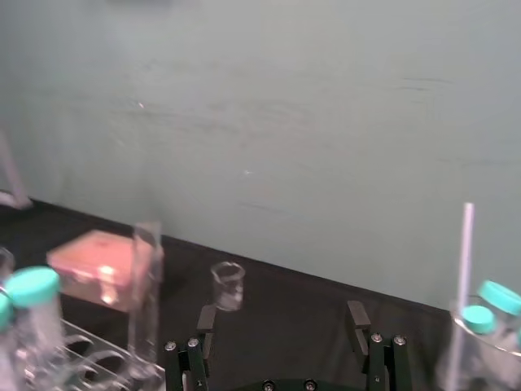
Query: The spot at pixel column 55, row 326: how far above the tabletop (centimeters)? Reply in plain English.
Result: Relative to the tabletop, the height of the spot at pixel column 55, row 326 is 8.7 centimetres.
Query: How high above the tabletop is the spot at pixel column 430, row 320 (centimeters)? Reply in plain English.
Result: The spot at pixel column 430, row 320 is 0.0 centimetres above the tabletop.
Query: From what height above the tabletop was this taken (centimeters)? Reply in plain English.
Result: The lens's height over the tabletop is 28.6 centimetres.
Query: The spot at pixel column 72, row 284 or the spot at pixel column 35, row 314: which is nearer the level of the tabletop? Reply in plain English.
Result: Of the spot at pixel column 72, row 284 and the spot at pixel column 35, row 314, the spot at pixel column 72, row 284 is lower.
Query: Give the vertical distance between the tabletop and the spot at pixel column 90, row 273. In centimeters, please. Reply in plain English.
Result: Measured up from the tabletop, the spot at pixel column 90, row 273 is at 4.9 centimetres.
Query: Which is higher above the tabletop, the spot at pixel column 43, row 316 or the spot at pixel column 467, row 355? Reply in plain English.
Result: The one that's higher is the spot at pixel column 43, row 316.
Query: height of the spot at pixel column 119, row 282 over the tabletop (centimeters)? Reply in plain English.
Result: Relative to the tabletop, the height of the spot at pixel column 119, row 282 is 4.7 centimetres.
